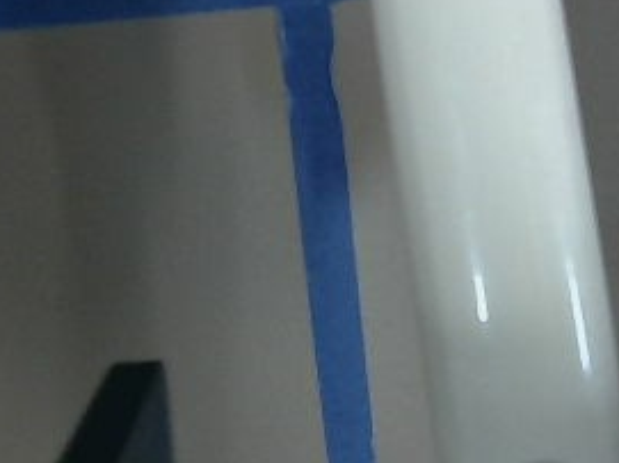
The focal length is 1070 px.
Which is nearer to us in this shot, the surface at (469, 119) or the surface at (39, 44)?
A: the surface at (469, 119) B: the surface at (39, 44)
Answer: A: the surface at (469, 119)
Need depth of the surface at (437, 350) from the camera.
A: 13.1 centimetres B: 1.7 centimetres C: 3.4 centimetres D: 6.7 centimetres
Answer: A: 13.1 centimetres
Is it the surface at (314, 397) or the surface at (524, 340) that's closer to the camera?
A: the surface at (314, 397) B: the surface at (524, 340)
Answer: B: the surface at (524, 340)
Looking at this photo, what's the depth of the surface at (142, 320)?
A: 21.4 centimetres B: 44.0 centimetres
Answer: A: 21.4 centimetres
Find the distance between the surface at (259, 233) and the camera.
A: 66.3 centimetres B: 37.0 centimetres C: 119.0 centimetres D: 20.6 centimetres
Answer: D: 20.6 centimetres
